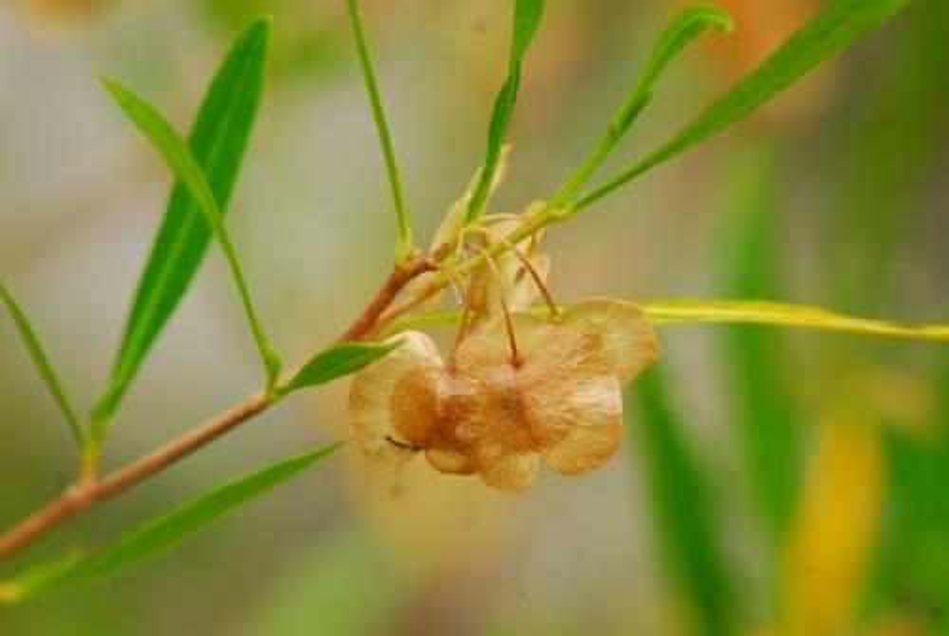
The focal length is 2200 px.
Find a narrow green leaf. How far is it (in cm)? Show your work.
Position in the image: (183, 211)
Endpoints: (107, 420), (266, 21)
Apparent size = √((266 - 107)² + (420 - 21)²) = 430 px
Physical size ≈ 4.6 cm
Distance from the camera = focal length · physical size / apparent size = 2200 · 4.6 / 430 = 23.5 cm
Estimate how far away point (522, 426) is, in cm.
19.8
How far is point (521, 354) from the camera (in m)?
0.200
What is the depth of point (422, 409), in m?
0.200
